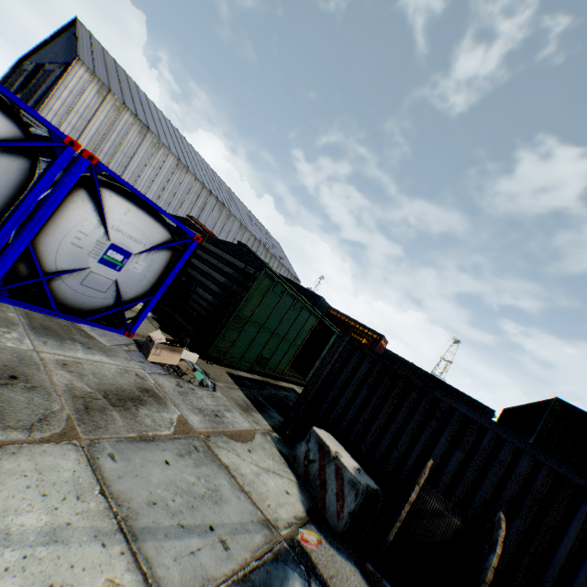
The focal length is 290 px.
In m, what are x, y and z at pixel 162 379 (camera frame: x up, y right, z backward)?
(-1.80, -2.75, -6.18)

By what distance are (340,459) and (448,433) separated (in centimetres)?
227

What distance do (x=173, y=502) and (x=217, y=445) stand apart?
173 centimetres

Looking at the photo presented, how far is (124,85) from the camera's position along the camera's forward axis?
3206 centimetres

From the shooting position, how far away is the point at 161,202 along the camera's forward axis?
33.7 m

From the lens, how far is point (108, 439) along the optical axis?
3.64m

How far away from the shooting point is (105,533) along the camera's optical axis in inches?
102

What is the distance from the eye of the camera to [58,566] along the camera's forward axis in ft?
7.11

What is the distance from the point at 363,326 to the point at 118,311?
21.8 meters

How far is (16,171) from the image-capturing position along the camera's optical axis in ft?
15.4

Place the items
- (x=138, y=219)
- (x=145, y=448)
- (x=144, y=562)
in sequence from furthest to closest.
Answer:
(x=138, y=219) → (x=145, y=448) → (x=144, y=562)

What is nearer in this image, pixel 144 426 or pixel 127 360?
pixel 144 426

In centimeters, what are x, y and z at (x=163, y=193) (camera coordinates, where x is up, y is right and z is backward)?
(1142, -1490, -3369)

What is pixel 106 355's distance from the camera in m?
5.65

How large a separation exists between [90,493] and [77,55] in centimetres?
3749

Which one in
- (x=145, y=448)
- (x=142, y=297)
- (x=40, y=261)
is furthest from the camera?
(x=142, y=297)

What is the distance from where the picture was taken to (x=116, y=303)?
6766 millimetres

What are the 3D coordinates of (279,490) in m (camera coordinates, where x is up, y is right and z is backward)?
(-3.31, -0.24, -4.94)

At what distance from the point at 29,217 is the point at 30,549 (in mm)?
5154

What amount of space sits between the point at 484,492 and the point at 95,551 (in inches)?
238

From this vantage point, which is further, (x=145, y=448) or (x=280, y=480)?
(x=280, y=480)

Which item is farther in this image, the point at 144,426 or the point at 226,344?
the point at 226,344

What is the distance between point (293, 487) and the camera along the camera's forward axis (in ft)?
17.4
